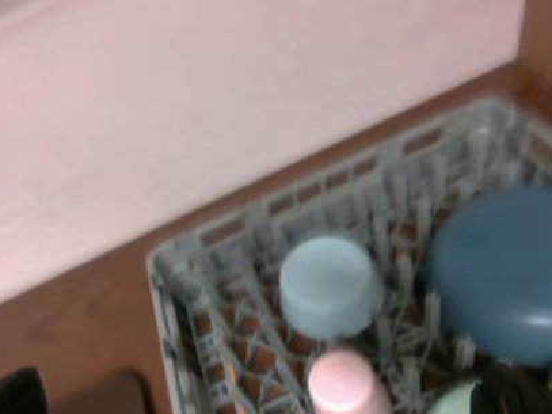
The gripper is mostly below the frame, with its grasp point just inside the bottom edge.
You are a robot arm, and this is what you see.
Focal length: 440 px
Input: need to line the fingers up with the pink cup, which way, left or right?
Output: Right.
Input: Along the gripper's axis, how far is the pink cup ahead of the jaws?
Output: 21.8 centimeters.
